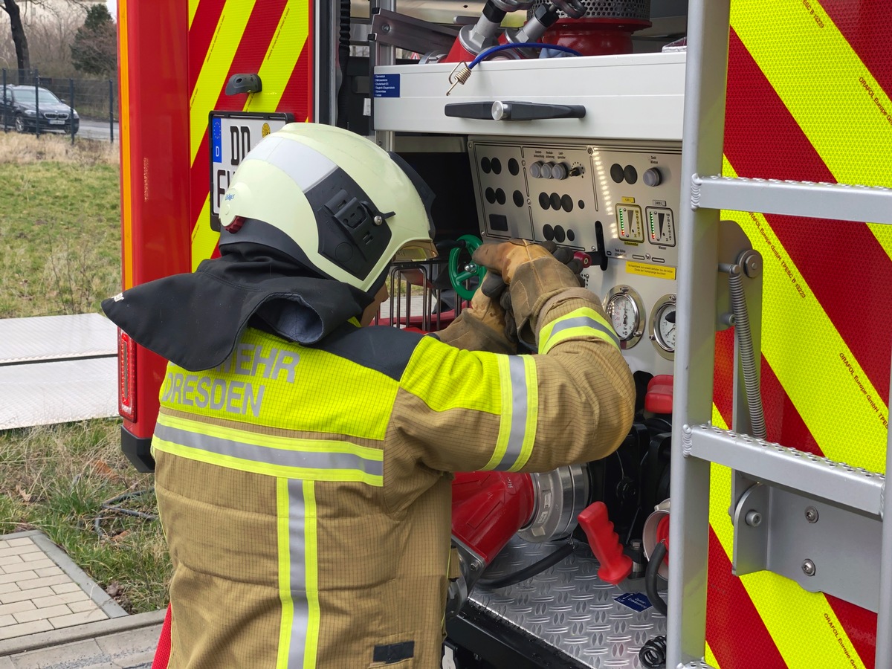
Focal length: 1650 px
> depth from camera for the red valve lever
2.66 m.
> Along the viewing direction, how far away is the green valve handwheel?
3.08 m.
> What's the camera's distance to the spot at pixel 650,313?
2.80 m.
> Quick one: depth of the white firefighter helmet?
2.24 m.
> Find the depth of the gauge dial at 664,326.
2.77 m.
